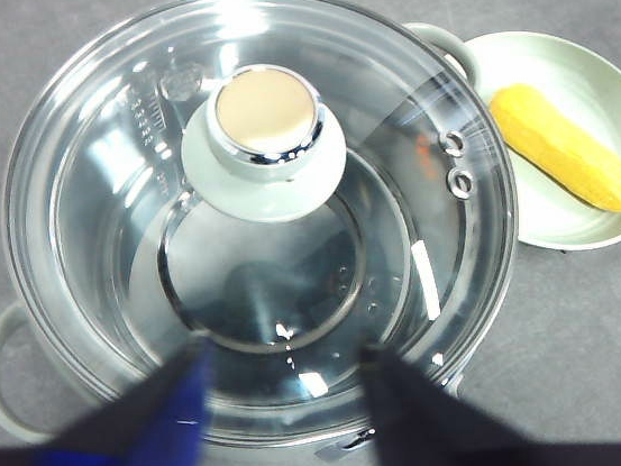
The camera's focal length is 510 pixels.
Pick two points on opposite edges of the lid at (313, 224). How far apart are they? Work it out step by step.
Physical size ≈ 24.2 cm
Endpoints: (2, 205), (517, 237)
Size in pixels = √((517 − 2)² + (237 − 205)²) = 516 px
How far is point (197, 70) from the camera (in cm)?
30.8
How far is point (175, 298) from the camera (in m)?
0.324
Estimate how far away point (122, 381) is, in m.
0.214
